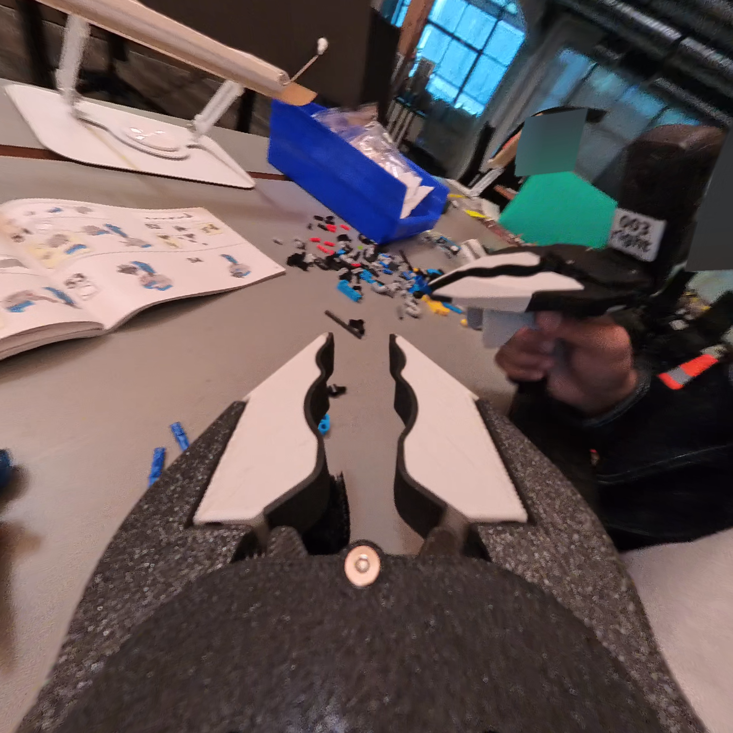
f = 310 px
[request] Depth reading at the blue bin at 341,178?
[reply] 19.4 inches
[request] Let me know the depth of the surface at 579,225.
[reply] 45.3 inches
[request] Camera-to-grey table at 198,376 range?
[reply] 8.3 inches
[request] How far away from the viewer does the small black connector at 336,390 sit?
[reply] 9.9 inches
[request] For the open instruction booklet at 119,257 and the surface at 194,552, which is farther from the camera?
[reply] the open instruction booklet at 119,257
